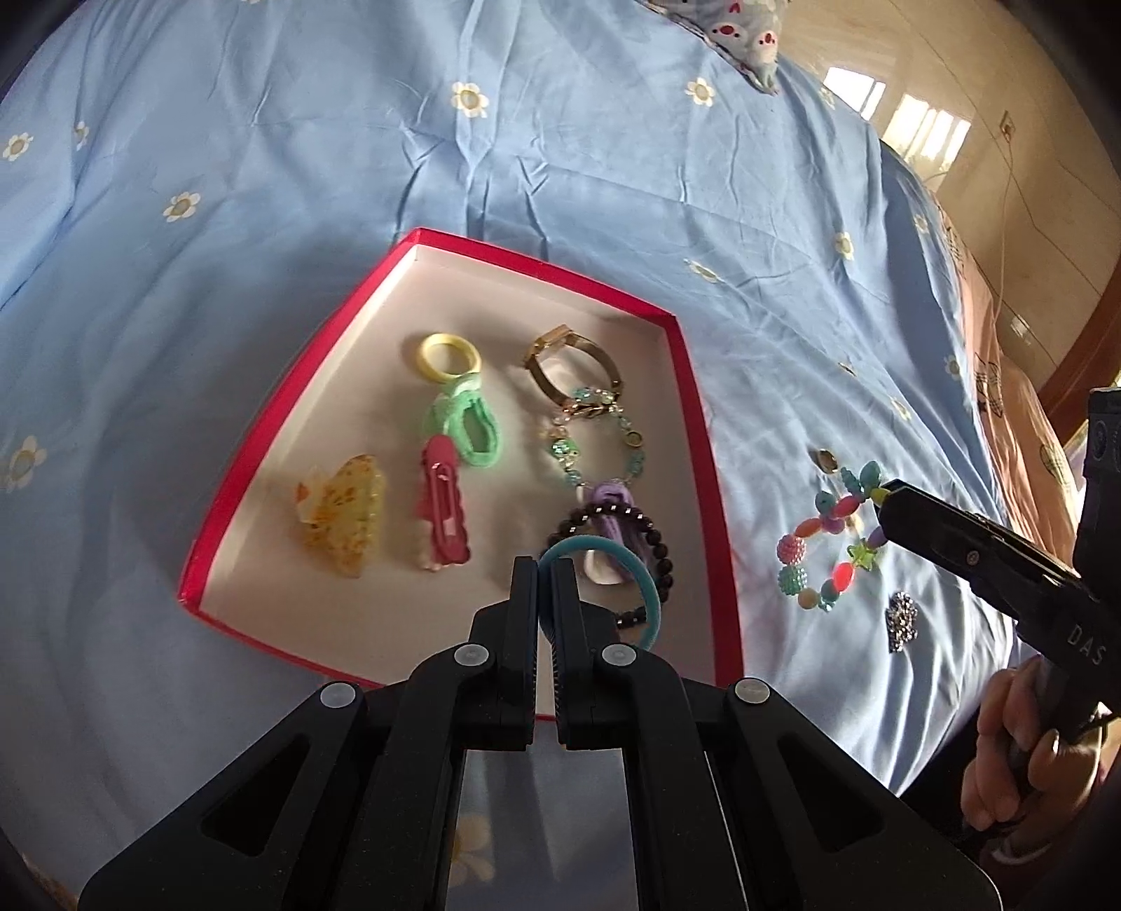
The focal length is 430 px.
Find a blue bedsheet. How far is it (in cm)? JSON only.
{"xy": [231, 194], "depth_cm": 29.5}
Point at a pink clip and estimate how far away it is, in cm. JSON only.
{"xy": [441, 504], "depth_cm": 17.5}
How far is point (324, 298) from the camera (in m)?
0.257
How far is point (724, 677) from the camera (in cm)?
15.7
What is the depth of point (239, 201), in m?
0.297
